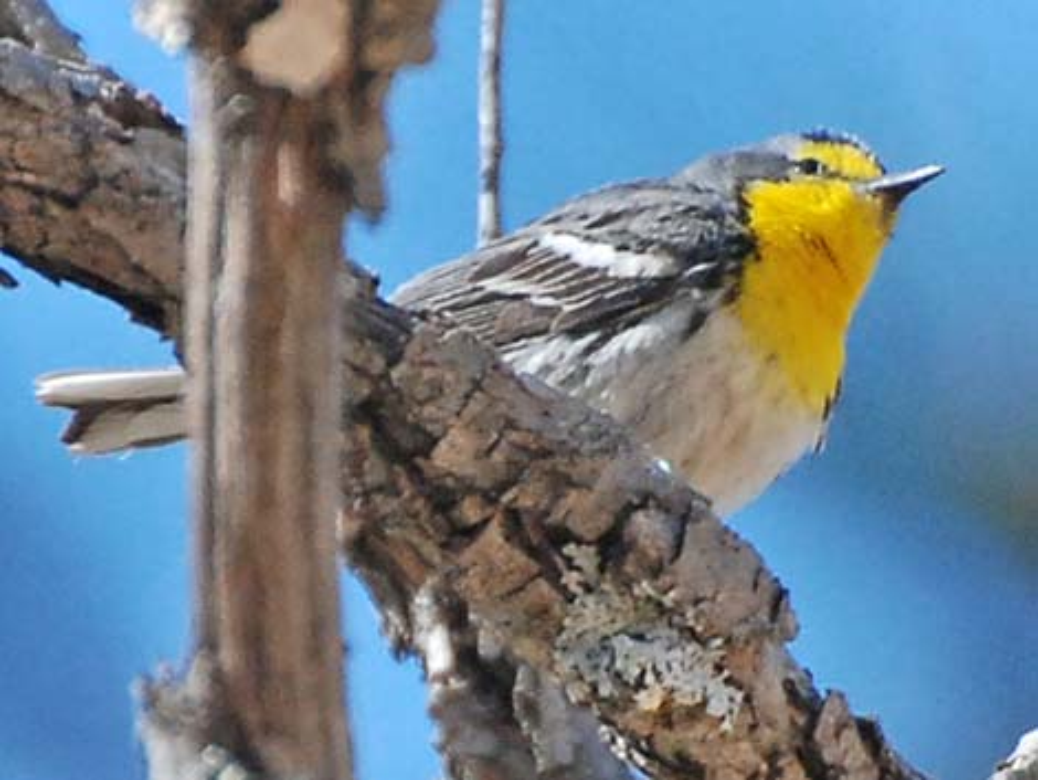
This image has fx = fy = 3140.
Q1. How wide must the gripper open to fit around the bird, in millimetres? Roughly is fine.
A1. 39 mm

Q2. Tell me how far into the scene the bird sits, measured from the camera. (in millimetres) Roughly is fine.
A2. 356 mm

